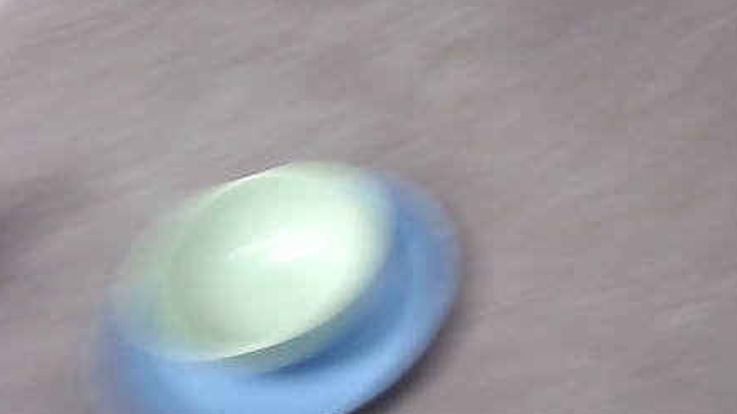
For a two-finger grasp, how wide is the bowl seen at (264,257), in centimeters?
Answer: roughly 18.2 centimeters
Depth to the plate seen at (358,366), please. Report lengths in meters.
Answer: roughly 0.441 meters
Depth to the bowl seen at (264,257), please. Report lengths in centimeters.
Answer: roughly 48.5 centimeters
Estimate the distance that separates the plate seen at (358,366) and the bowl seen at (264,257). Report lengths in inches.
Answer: roughly 4.1 inches
